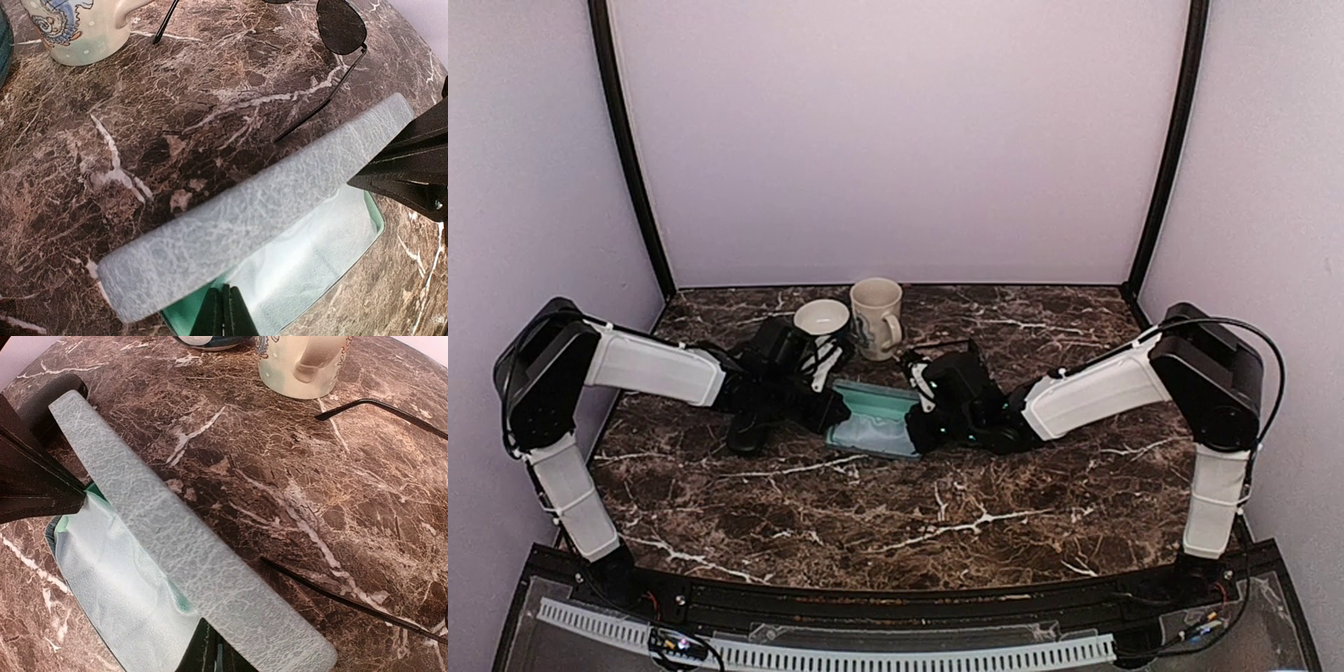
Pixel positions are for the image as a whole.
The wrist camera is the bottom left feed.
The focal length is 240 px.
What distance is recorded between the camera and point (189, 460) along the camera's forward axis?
172 mm

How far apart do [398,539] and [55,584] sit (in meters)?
0.246

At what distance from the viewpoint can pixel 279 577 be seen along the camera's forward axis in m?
0.132

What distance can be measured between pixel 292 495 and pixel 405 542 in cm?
8.8

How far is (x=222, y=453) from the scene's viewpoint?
0.172 meters

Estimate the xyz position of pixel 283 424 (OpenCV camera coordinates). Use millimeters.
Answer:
(52, -63, 177)

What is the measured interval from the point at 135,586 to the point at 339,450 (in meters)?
0.168

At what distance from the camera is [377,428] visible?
0.167 meters

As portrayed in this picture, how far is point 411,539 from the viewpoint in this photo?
0.417 ft

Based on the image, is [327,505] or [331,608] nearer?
[331,608]

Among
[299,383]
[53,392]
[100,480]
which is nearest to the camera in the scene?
[100,480]

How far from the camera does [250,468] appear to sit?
0.537 feet

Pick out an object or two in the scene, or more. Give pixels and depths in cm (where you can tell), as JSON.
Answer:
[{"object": "pale cloth", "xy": [119, 595], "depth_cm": 12.9}, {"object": "black oval case", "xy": [47, 400]}]

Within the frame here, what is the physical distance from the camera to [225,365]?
21.7 centimetres

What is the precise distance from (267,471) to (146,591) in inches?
4.31

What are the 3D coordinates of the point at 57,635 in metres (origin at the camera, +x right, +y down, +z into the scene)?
(-0.115, 0.095, 0.129)

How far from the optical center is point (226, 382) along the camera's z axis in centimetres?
20.5

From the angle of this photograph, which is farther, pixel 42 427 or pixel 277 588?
pixel 42 427
